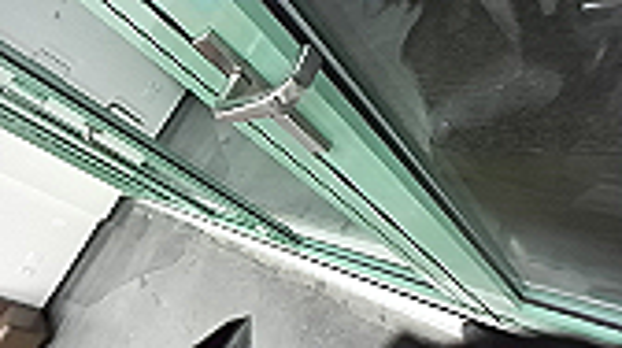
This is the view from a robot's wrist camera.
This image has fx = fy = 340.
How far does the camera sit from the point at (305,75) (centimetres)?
roughly 24.3 cm
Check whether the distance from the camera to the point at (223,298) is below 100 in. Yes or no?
yes
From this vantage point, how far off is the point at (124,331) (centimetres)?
roughly 244.8 cm
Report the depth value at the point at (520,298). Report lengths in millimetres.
roughly 767 mm
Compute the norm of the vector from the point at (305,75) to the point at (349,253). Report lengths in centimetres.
roughly 120.8 cm
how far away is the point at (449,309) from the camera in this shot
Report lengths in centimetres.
roughly 105.2 cm
